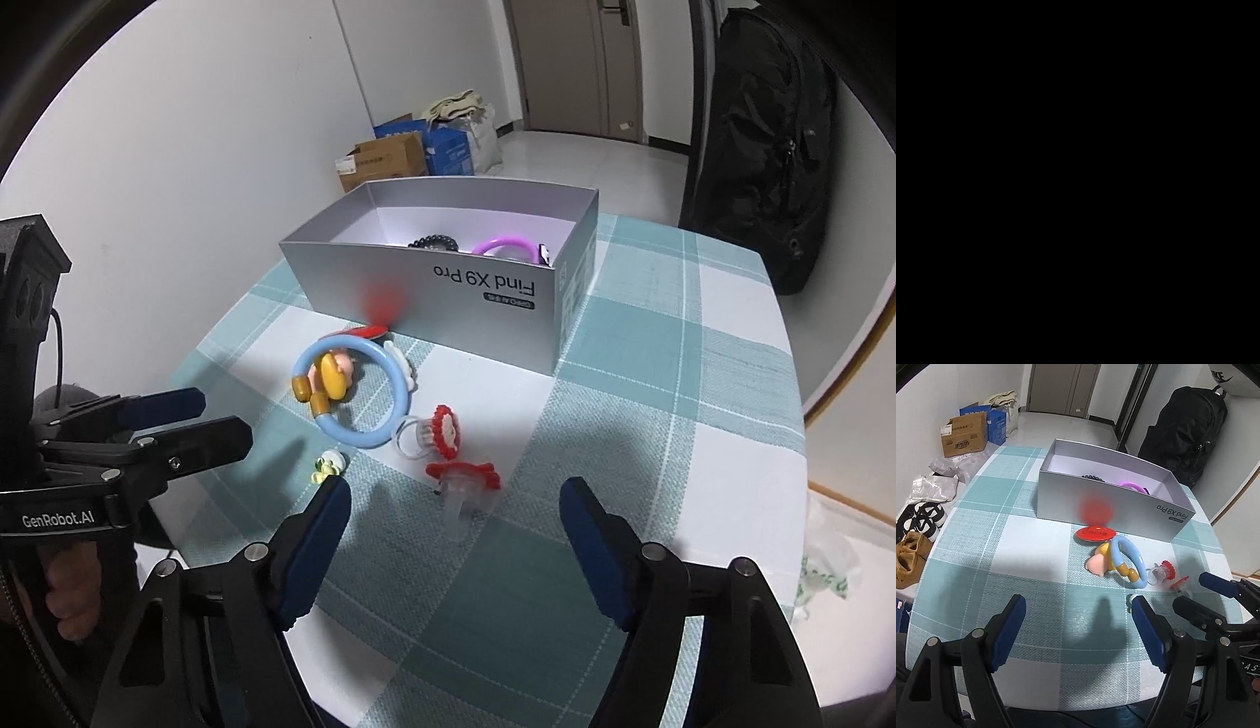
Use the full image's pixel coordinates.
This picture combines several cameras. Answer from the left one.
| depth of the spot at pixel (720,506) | 0.108 metres |
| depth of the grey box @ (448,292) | 0.156 metres |
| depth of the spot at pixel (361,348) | 0.170 metres |
